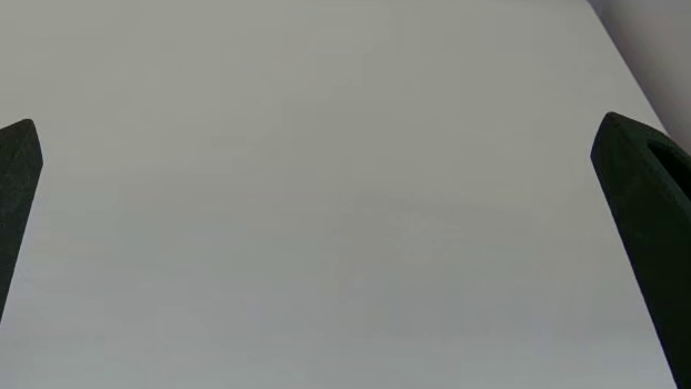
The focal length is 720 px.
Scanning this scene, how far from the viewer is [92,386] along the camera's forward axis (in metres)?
0.322

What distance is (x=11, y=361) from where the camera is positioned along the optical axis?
0.325m

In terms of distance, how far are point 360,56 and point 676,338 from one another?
47.8 centimetres

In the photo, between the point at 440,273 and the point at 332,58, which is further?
the point at 332,58

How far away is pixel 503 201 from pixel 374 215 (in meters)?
0.083

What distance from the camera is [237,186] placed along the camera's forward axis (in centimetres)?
43.6

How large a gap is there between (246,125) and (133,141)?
3.01 inches

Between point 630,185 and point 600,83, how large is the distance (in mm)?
484

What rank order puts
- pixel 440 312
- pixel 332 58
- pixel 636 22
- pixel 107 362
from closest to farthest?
pixel 107 362, pixel 440 312, pixel 332 58, pixel 636 22

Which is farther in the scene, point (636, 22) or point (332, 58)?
point (636, 22)

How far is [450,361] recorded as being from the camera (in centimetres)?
36.1

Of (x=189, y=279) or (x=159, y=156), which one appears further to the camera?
(x=159, y=156)

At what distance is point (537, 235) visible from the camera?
0.437m

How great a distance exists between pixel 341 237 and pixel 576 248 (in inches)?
5.28

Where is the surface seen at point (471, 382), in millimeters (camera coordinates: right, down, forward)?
(58, 89, 353)

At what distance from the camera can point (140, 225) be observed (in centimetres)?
40.2

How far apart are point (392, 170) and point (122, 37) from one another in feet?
0.813

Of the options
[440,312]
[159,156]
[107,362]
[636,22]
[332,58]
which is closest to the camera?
[107,362]

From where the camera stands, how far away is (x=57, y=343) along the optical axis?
33.6cm

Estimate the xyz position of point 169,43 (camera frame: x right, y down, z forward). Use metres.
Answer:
(-0.139, -0.118, 0.548)

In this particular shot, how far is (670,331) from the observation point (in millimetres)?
107

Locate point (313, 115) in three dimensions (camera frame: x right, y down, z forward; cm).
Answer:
(-2.3, -5.5, 50.0)

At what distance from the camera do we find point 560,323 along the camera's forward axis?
389 millimetres
